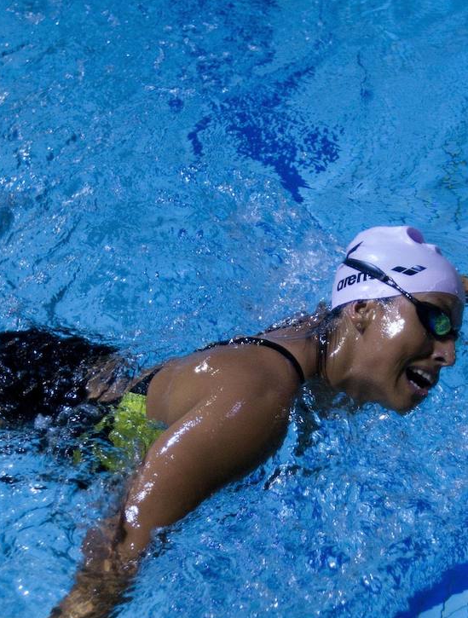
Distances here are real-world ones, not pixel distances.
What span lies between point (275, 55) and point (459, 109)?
110cm

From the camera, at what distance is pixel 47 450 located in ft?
9.34

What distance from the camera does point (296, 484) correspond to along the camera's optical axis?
2.97m

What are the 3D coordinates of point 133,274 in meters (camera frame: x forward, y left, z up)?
(3.94, 0.45, 0.16)

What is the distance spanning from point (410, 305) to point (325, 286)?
4.34 ft

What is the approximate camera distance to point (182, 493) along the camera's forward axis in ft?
6.88

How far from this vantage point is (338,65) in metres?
5.08

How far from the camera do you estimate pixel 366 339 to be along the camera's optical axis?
2.48 m

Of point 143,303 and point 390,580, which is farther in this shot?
point 143,303

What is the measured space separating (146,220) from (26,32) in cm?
178

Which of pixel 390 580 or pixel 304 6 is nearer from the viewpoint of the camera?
pixel 390 580

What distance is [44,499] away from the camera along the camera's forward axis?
290 centimetres

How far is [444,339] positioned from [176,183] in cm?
220

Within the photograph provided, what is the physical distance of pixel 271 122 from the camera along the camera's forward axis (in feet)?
15.6

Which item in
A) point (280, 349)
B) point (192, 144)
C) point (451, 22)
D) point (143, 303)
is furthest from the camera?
point (451, 22)

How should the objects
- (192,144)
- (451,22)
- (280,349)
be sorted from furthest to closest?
(451,22) > (192,144) > (280,349)

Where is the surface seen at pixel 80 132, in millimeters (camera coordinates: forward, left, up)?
(4563, 791, 912)

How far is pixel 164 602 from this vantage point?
265 cm

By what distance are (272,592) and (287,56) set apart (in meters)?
3.35

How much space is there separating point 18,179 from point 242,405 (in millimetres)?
2511

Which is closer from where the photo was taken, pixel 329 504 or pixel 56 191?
pixel 329 504

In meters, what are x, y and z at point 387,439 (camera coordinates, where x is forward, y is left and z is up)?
(3.11, -0.54, -0.46)

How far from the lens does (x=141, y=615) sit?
104 inches
